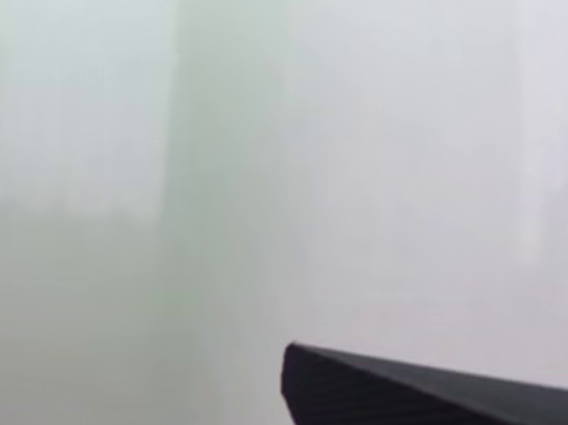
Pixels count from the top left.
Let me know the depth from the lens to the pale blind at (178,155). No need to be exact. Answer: 67 centimetres
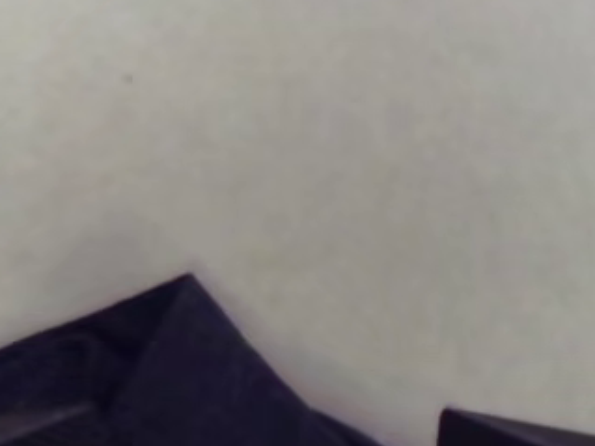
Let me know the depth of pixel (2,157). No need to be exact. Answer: 15 centimetres
